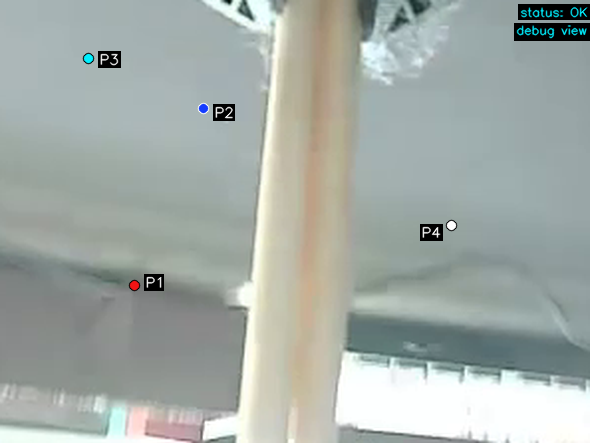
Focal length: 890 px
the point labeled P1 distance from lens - 0.399 metres
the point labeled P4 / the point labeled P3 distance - 0.218 metres
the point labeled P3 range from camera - 0.449 metres
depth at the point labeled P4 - 0.506 metres
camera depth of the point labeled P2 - 0.467 metres
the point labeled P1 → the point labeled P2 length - 0.113 metres
